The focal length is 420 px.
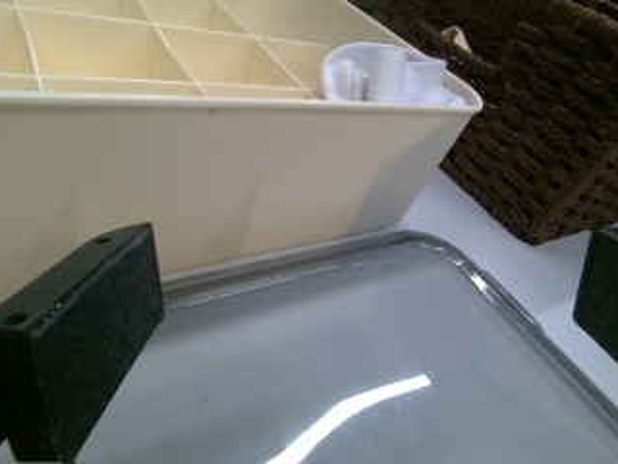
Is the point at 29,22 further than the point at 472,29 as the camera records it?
No

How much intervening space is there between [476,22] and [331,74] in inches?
5.55

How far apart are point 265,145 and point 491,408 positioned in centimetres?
13.1

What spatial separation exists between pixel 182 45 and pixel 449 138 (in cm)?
15.0

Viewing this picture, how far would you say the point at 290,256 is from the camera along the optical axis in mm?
188

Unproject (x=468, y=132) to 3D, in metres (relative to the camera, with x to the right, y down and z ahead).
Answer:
(0.109, -0.068, 0.283)

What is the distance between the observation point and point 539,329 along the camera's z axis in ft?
0.655

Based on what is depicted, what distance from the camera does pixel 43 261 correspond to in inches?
4.69

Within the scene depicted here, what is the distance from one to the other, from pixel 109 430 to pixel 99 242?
65 millimetres

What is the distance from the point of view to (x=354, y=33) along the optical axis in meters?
0.259

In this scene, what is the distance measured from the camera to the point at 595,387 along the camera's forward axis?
0.181 m

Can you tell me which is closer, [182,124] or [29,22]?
[182,124]

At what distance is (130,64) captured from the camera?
0.725ft

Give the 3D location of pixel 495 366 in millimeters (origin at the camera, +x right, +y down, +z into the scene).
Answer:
(80, 58, 177)

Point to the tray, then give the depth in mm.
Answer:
[379,339], 171 mm

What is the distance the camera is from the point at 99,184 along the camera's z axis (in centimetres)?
11.7

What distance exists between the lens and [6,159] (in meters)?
0.100

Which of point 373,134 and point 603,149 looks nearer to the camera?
point 373,134
